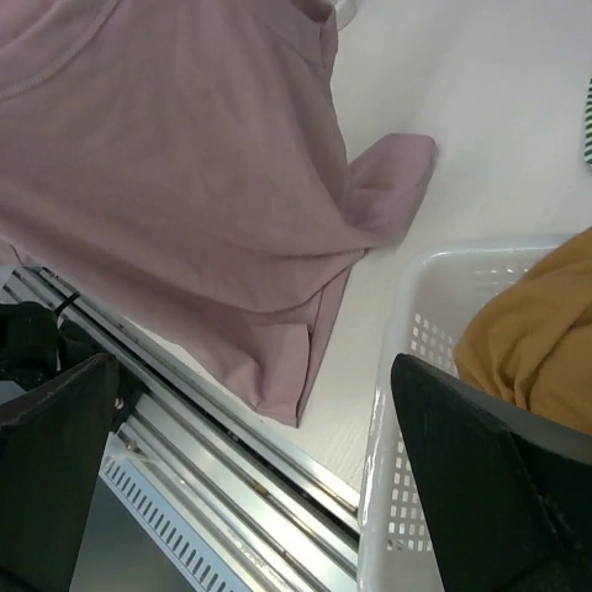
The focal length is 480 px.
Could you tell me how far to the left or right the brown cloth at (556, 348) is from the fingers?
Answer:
Right: 16.3 centimeters.
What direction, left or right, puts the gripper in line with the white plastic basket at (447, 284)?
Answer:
Right.
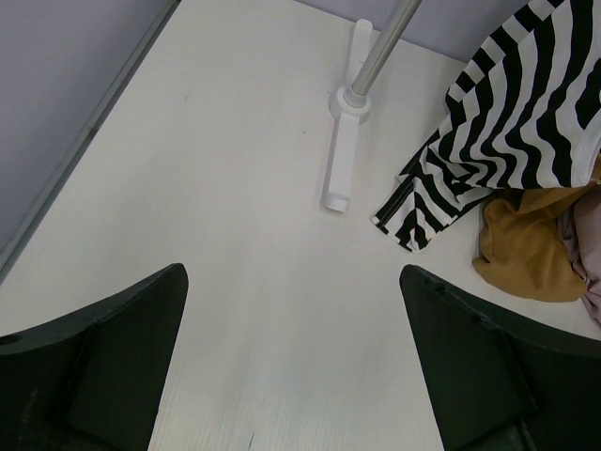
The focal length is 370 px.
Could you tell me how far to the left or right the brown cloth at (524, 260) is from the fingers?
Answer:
Right: 29.5 centimeters.
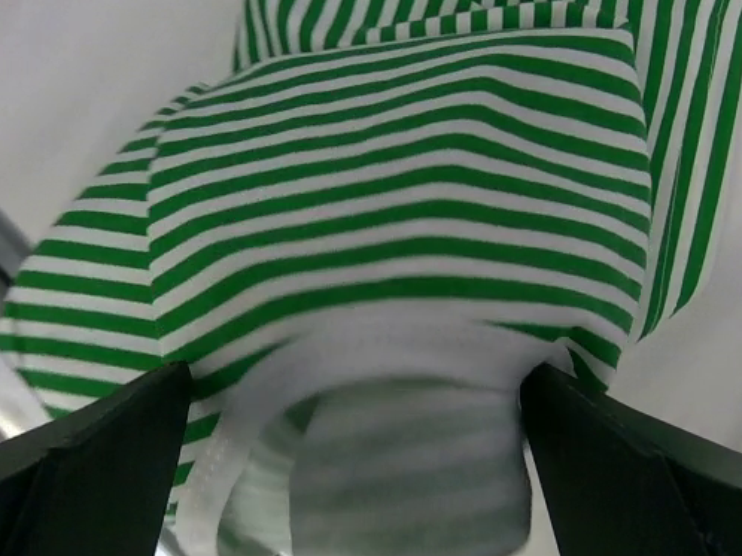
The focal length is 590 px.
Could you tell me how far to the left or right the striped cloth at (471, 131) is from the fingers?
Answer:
Right: 3.0 centimeters.
